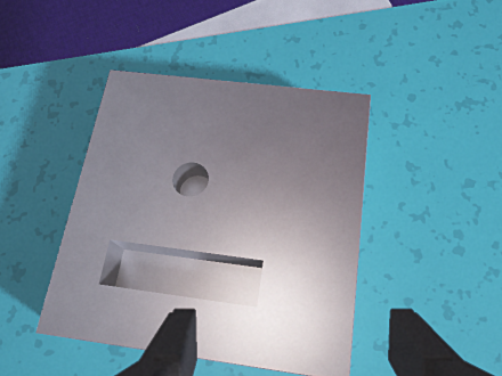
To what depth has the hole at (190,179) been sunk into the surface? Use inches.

0.9

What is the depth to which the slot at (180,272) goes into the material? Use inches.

1.1

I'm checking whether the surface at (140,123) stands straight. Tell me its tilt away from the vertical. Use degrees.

90

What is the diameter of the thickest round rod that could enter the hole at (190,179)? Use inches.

0.9

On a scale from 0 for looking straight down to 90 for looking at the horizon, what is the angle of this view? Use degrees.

20

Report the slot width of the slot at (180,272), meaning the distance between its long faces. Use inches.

1.1

